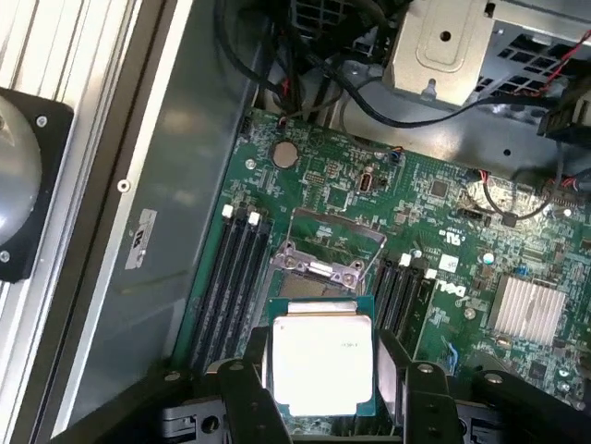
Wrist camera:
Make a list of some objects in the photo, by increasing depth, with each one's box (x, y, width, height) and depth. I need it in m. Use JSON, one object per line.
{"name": "black cable", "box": [213, 0, 75, 106], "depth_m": 0.193}
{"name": "silver heatsink", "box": [488, 276, 78, 69], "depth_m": 0.270}
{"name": "black cable", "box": [284, 87, 59, 31], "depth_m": 0.271}
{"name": "black cable", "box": [572, 167, 19, 13], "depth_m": 0.273}
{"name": "metal CPU socket bracket", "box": [271, 207, 116, 83], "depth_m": 0.279}
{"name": "black RAM slot", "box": [392, 268, 32, 71], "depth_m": 0.279}
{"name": "black RAM slot", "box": [381, 267, 31, 64], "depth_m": 0.280}
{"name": "black RAM slot", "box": [373, 260, 19, 36], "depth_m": 0.281}
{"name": "black RAM slot", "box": [223, 223, 48, 134], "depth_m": 0.285}
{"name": "green motherboard", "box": [175, 109, 416, 294], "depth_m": 0.287}
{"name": "black RAM slot", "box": [201, 224, 56, 146], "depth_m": 0.287}
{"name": "black RAM slot", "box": [191, 209, 56, 162], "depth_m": 0.288}
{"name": "black cable", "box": [285, 44, 17, 68], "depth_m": 0.295}
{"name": "black cable", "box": [338, 77, 52, 76], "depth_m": 0.298}

